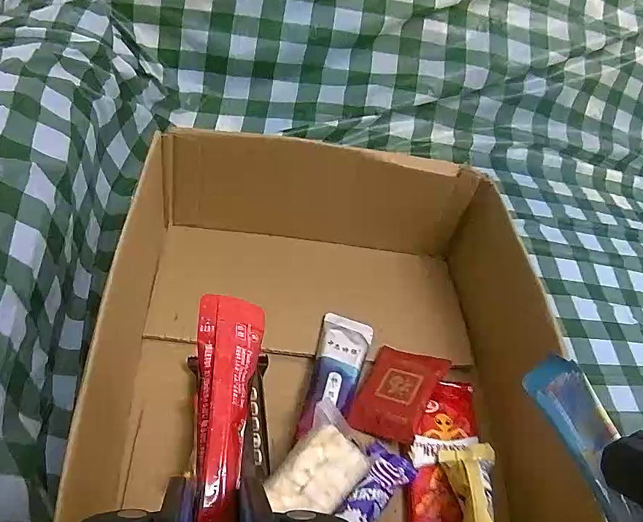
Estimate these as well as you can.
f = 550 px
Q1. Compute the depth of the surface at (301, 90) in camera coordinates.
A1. 0.681 m.

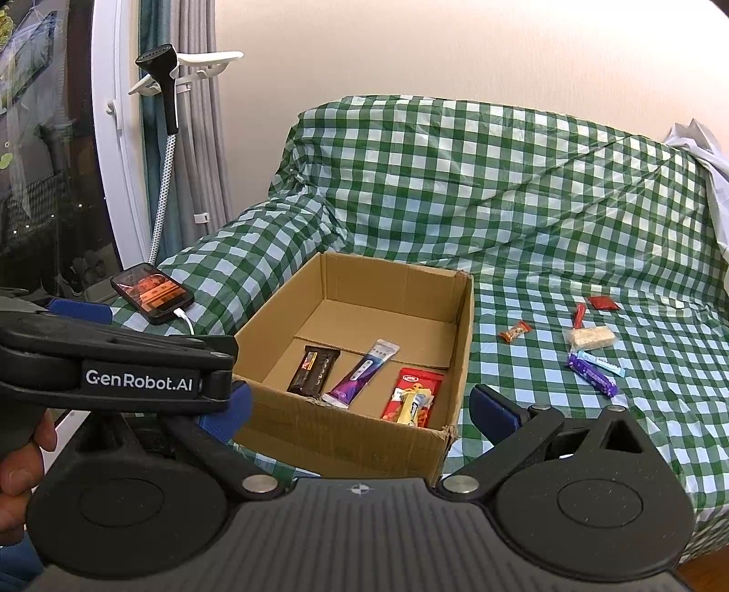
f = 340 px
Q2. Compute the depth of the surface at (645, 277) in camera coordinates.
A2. 0.692 m.

